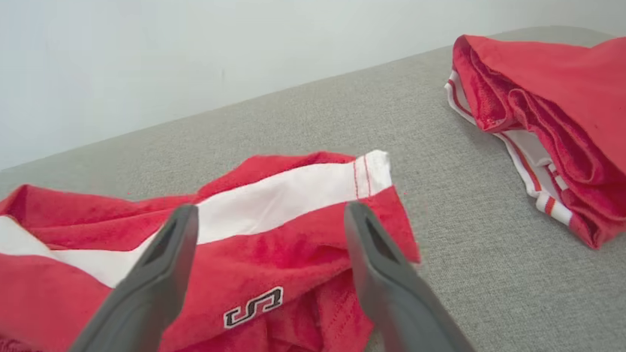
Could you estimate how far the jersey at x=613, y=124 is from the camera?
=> 20.3cm
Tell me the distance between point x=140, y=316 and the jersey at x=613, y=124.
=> 24.0cm
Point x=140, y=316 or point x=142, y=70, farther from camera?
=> point x=142, y=70
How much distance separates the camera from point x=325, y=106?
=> 37.9cm
